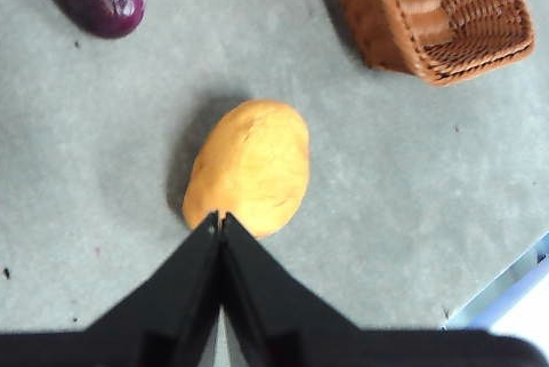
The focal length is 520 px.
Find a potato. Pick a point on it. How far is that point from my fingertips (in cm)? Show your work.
Where the fingertips would meet: at (219, 230), depth ≈ 13.3 cm
Potato: at (251, 165), depth ≈ 26.0 cm
Ahead = object depth - fingertip depth = 26.0 - 13.3 = 12.7 cm
Right of the fingertips ≈ 1.6 cm
Down from the fingertips ≈ -0.7 cm
Total distance = √(ahead² + right² + down²) = √(12.7² + 1.6² + (-0.7)²) = 12.8 cm
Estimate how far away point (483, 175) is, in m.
0.47
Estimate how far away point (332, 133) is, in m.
0.38
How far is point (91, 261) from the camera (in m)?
0.26
